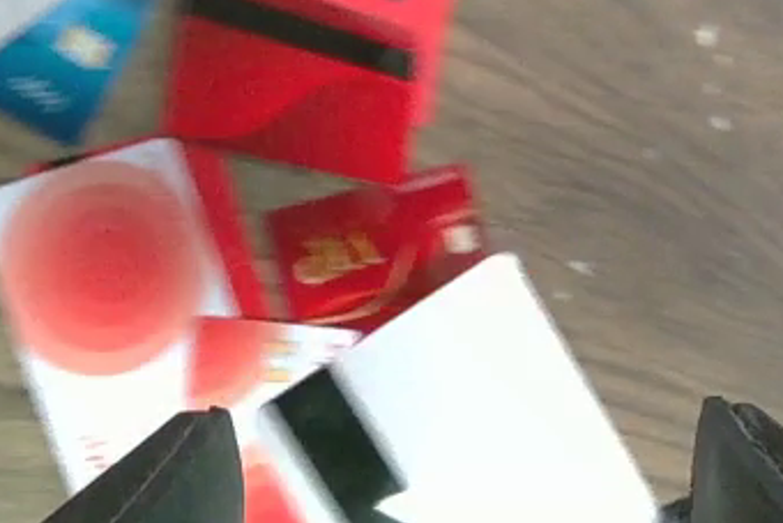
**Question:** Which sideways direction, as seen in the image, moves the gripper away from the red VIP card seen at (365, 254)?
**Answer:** right

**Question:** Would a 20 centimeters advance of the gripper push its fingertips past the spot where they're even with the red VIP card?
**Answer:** yes

